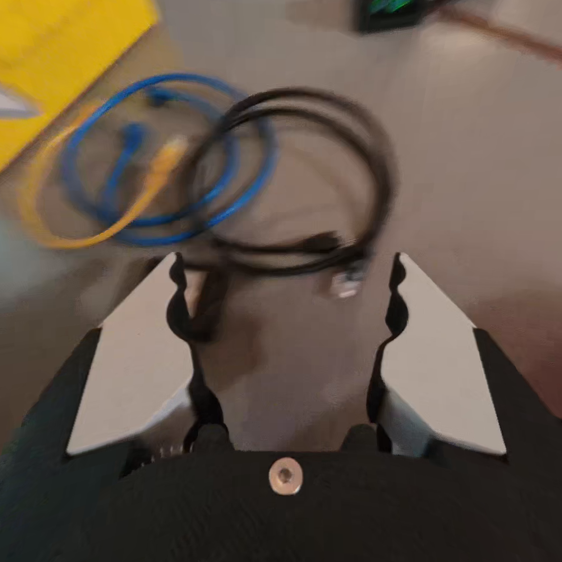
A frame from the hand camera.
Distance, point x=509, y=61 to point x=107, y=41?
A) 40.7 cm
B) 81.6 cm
A
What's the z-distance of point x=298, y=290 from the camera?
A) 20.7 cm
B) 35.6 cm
A
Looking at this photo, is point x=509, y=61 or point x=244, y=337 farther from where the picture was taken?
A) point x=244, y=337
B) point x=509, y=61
B
